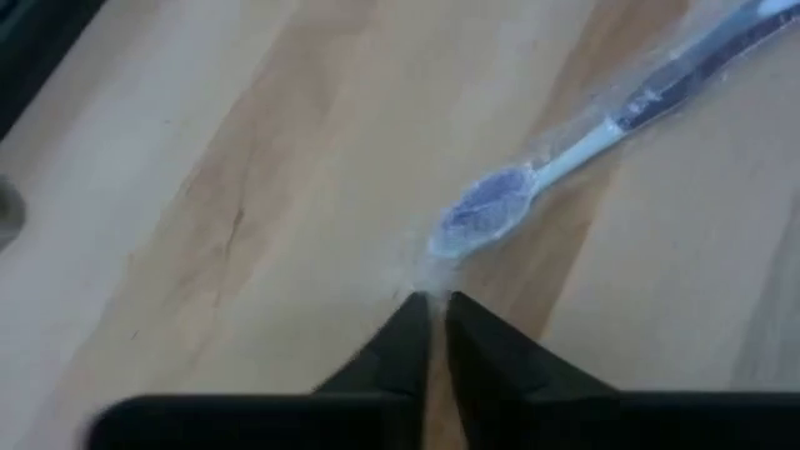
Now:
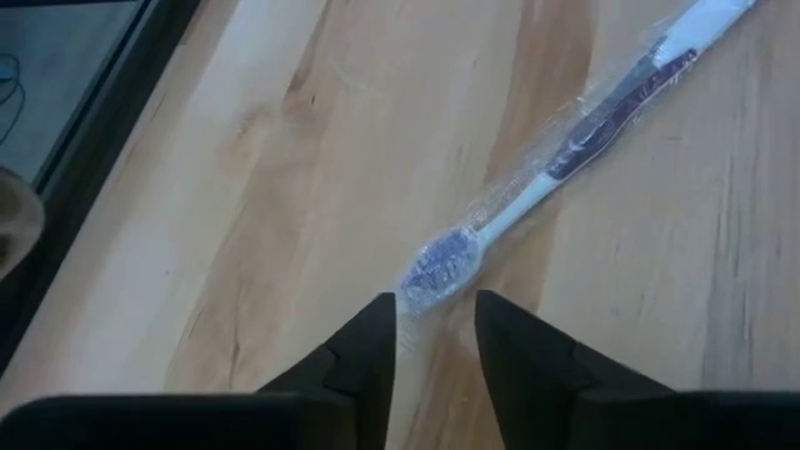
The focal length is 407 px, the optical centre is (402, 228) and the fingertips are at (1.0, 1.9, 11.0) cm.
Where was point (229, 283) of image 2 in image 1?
[241, 144]
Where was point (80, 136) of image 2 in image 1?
out of view
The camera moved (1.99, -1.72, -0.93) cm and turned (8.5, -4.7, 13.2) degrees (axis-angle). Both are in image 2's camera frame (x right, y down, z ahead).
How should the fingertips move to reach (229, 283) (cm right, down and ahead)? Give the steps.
Same point in image 1: (241, 144)
Lens distortion: small
With the camera's turn undone = (241, 144) rotated by (-8.5, 4.7, -13.2) degrees = (273, 240)
Shift in x = 273 - 229 = 44 px
Pixels from centre = 273 - 402 = -129 px
Depth = (focal length * move right - pixels from centre * move ahead) / shift = (407 * 1.99 - (-129) * (-0.93)) / 44 = (809.93 - 119.97) / 44 = 689.96 / 44 = 15.7 cm
Right of the camera = (x - centre x) * depth / focal length = (229 - 402) * 15.7 / 407 = -6.7 cm
Down from the camera = (y - centre y) * depth / focal length = (283 - 228) * 15.7 / 407 = 2.1 cm
Offset = (right, down, depth) - fingertips = (-6.7, 2.1, 15.7) - (1.0, 1.9, 11.0) = (-7.7, 0.2, 4.7) cm
Would closing now pinch that exact spot? no
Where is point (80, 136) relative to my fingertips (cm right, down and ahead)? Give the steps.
Same point in image 1: out of view, so can't triangulate
Estimated depth ~ 20.4 cm
Right of the camera ~ -16.4 cm
Down from the camera ~ -4.7 cm
Offset = (right, down, depth) - fingertips = (-16.4, -4.7, 20.4) - (1.0, 1.9, 11.0) = (-17.4, -6.6, 9.4) cm
Would closing now pinch that exact spot? no
